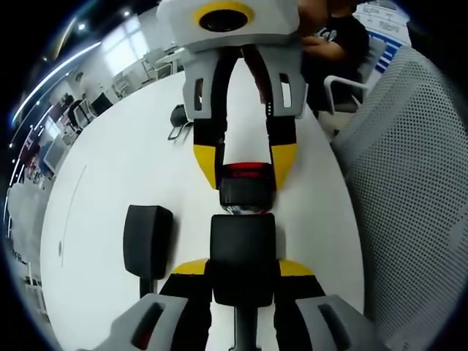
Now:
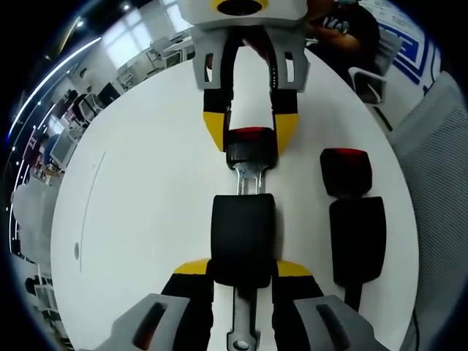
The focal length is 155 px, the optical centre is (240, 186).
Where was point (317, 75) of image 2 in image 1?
hidden
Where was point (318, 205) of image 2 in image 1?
hidden
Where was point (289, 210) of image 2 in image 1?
[186, 219]
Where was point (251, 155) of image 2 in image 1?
moved
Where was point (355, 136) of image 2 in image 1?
hidden
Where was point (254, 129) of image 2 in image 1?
moved
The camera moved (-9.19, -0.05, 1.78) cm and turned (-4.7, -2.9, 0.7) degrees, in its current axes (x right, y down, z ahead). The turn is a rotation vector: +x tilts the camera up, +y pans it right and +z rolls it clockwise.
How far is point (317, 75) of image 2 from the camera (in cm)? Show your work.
Match in image 1: hidden, so can't triangulate
Depth: about 22.8 cm
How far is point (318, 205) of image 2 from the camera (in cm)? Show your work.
Match in image 1: hidden, so can't triangulate
Depth: about 13.4 cm
